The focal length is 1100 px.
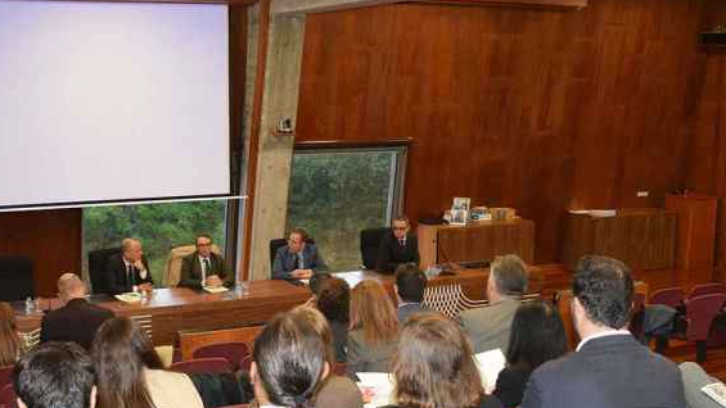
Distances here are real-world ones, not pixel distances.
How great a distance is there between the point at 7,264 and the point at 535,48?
776cm

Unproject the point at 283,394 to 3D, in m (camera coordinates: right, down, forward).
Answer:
(-0.25, 0.59, 3.38)

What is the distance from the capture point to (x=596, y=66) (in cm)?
1530

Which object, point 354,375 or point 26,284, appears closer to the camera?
point 354,375

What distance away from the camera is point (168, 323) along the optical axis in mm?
9533

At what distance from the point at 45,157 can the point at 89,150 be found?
447 mm

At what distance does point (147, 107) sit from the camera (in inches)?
449

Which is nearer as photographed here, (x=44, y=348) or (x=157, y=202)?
(x=44, y=348)

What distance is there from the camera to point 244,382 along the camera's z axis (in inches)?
246

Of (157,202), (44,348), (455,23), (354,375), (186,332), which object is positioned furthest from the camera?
(455,23)

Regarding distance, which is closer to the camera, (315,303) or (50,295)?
(315,303)

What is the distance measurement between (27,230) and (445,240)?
4.87 metres

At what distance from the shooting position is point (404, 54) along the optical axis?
44.8 ft

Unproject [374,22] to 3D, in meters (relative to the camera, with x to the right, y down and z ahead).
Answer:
(0.14, -2.20, 13.37)

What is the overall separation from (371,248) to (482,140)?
3.41 m

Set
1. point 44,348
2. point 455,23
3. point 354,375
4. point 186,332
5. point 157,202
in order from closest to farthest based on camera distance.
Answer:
1. point 44,348
2. point 354,375
3. point 186,332
4. point 157,202
5. point 455,23

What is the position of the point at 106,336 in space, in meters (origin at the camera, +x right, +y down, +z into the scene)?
(-1.02, 0.53, 4.34)

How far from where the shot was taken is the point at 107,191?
37.0ft

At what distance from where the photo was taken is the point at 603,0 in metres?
15.1

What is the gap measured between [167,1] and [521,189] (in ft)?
19.2

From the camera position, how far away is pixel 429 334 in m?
3.79

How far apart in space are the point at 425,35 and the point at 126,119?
13.9 ft

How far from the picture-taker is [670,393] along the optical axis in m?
4.06
